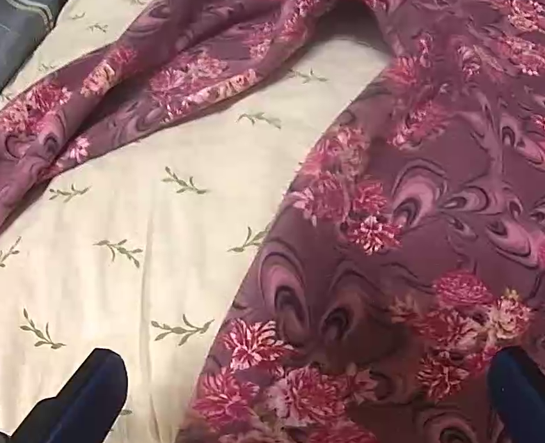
Question: what is distance of pixel (69, 343) to the camera
Answer: 166 mm

Question: What distance separates pixel (246, 236) from the camera?
Answer: 185 mm

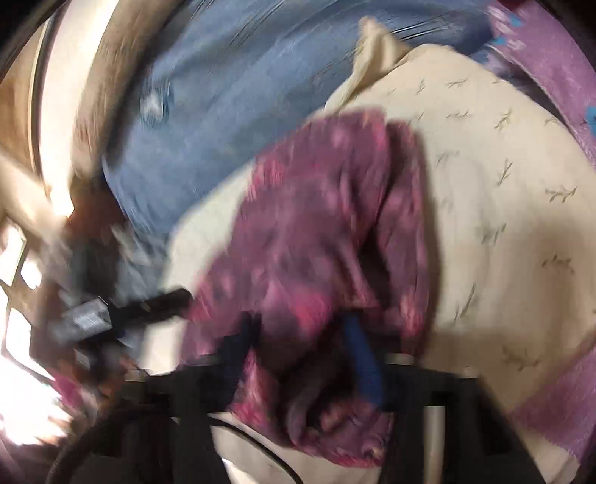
Question: what is distance of pixel (416, 377) to the camera
Answer: 62 mm

Question: What distance separates pixel (290, 50) from the camera?
Answer: 331 mm

